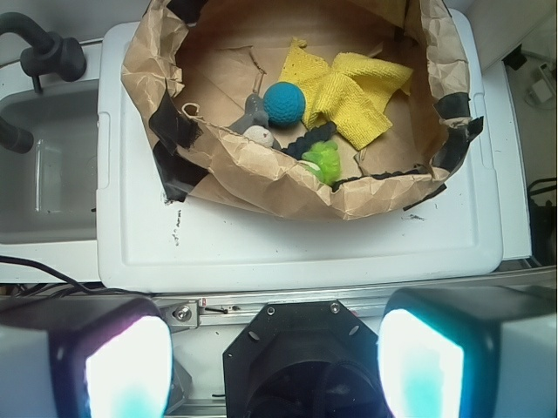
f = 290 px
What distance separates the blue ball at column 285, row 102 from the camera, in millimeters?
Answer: about 257 millimeters
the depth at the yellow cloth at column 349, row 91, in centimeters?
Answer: about 26.5 centimeters
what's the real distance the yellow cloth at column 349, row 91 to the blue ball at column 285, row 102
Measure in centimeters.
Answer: about 6.2 centimeters
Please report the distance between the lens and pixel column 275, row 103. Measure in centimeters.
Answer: about 25.7 centimeters
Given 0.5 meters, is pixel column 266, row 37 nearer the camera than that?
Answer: yes
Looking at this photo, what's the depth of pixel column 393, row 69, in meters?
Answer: about 0.252 meters
